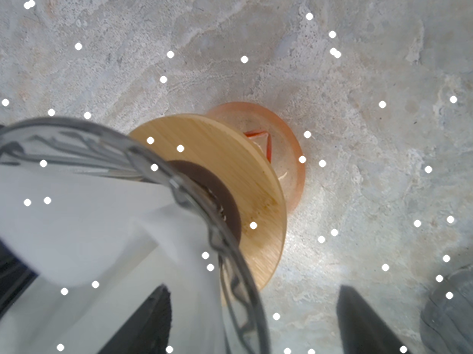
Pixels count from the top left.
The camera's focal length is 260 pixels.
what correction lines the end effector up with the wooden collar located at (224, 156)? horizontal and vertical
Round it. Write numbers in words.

one centimetre left, then three centimetres up

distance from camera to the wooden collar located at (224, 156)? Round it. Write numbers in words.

twelve centimetres

